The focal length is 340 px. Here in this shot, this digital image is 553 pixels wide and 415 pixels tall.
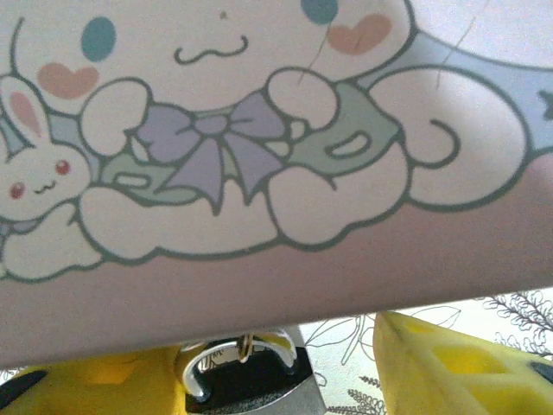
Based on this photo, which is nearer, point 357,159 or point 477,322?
point 357,159

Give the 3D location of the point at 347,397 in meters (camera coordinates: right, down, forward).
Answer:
(0.021, 0.059, 0.104)

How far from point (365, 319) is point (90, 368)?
8.0 centimetres

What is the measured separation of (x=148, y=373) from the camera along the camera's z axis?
0.069 metres

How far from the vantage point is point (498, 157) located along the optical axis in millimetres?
46

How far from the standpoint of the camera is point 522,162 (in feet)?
0.147

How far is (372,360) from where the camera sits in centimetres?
10.6

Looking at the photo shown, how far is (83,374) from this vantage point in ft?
0.199

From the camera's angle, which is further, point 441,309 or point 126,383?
point 441,309

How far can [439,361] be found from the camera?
0.210ft

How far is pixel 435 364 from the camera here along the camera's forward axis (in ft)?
0.204

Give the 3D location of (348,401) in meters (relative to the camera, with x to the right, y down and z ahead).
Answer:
(0.021, 0.060, 0.104)

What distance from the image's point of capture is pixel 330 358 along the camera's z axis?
0.107 metres

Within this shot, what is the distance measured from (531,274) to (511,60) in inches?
1.19

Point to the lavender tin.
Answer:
[259, 130]

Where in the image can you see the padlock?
(249, 386)

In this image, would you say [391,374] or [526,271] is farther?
[391,374]

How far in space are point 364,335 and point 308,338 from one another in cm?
1.8
